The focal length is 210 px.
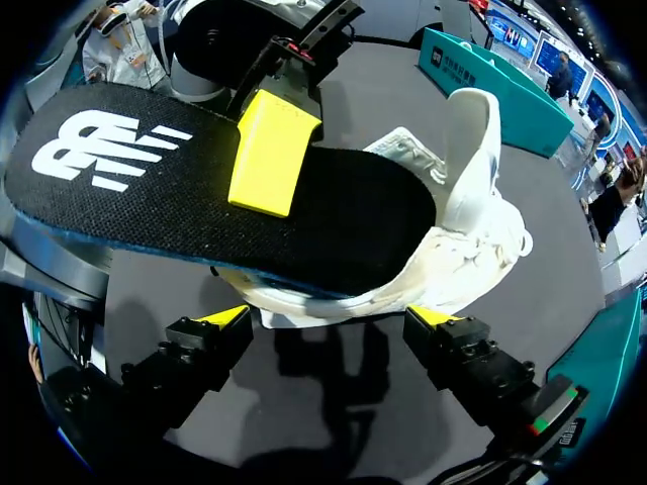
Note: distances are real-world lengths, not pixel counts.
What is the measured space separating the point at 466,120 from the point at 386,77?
1.434 feet

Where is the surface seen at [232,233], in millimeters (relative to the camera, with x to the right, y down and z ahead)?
(-28, 0, 58)

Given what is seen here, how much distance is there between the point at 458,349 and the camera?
62 mm

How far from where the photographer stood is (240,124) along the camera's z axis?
6.8cm

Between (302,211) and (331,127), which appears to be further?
(331,127)

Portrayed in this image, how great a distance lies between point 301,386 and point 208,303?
11.9cm

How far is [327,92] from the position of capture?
0.35 m

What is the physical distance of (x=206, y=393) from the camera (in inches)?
5.49

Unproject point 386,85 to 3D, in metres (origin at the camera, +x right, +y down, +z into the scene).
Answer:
(0.125, -0.316, 0.369)

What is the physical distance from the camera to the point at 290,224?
7.0 cm

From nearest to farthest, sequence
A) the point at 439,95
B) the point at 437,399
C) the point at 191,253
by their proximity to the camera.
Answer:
the point at 191,253
the point at 437,399
the point at 439,95

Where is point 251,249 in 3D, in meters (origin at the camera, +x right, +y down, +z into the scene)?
(-0.023, 0.005, 0.061)

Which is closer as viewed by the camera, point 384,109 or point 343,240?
point 343,240

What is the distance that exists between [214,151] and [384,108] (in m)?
0.35

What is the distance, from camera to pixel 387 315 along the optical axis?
0.583 ft

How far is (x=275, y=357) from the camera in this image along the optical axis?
162 millimetres

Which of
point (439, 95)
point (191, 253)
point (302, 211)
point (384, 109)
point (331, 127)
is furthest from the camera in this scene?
point (439, 95)

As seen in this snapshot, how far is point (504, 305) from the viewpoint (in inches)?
6.76

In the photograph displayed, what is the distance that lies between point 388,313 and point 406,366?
0.178 ft

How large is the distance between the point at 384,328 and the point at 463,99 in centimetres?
18.2

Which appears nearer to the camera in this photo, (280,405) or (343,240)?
(343,240)

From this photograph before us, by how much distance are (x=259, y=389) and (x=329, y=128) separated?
0.33 m

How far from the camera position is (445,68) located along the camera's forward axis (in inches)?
13.13
